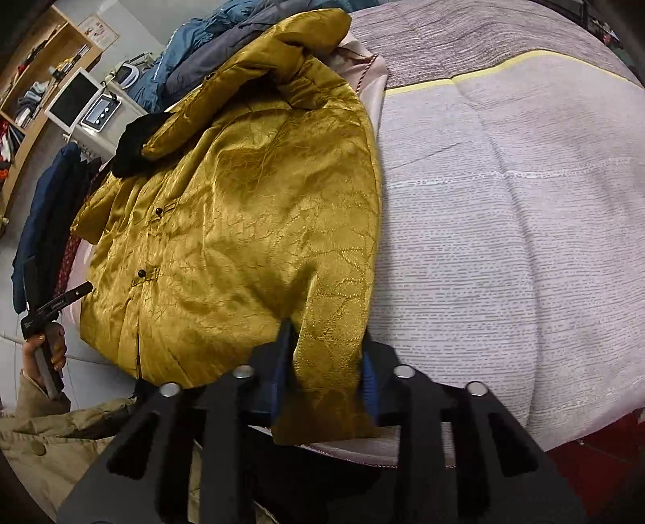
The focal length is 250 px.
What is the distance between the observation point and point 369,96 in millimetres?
173

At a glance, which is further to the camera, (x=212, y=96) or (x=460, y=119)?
(x=212, y=96)

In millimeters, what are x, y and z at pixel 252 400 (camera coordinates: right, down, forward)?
(-21, 43, 65)

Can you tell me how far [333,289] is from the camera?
4.13 inches

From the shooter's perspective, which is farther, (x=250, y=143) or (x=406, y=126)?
(x=250, y=143)

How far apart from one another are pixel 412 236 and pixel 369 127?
7.9 cm

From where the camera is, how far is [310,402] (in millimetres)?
92

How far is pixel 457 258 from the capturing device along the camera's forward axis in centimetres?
10.8

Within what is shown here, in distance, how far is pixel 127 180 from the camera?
0.30m

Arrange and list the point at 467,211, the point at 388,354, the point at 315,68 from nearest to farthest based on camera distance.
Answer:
the point at 388,354 → the point at 467,211 → the point at 315,68

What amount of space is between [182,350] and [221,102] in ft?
0.72

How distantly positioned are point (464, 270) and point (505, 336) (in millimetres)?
38

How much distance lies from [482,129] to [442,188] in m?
0.06

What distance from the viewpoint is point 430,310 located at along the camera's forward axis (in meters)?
0.11

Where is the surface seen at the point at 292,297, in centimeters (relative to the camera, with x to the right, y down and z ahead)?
(-1.4, 1.7, 11.8)

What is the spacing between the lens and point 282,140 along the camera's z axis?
0.16m

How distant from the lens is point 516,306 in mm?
87
